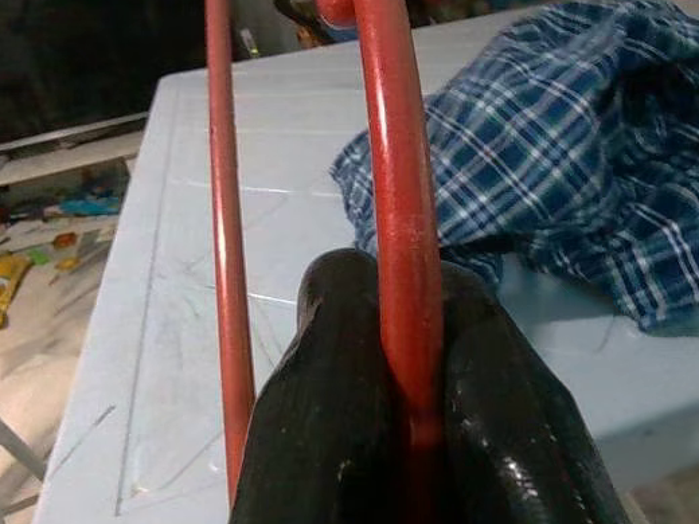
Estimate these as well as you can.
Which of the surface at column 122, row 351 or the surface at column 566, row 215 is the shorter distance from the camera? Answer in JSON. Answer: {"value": "surface at column 566, row 215"}
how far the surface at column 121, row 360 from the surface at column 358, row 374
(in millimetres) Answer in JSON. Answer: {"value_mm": 230}
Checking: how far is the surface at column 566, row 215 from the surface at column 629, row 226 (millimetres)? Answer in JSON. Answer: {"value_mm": 33}
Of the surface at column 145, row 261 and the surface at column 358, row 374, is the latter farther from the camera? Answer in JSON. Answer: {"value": false}
